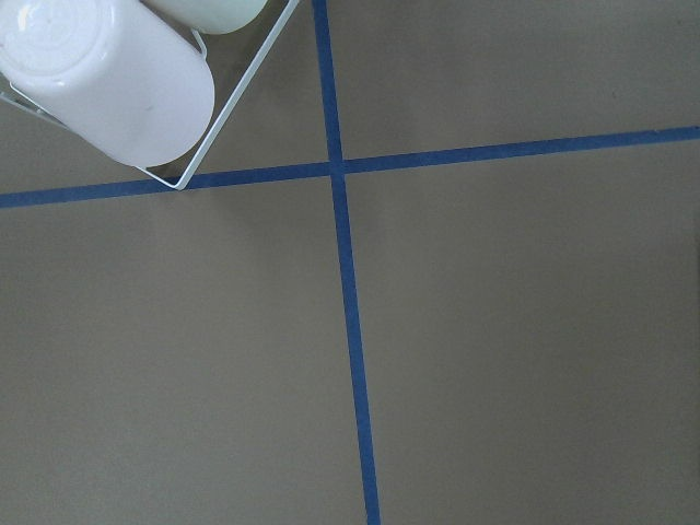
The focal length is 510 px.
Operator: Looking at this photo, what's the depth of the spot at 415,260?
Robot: The camera sees the spot at 415,260 at a depth of 365mm.
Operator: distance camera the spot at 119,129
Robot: The image puts the spot at 119,129 at a depth of 232mm.
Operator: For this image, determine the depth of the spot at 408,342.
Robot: The distance from the camera to the spot at 408,342 is 366mm.
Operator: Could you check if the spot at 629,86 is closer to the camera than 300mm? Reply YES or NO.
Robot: NO
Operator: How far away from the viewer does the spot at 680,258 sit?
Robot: The z-distance from the camera to the spot at 680,258 is 369mm.
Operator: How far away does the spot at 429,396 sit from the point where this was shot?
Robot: As far as I can tell, the spot at 429,396 is 368mm from the camera.
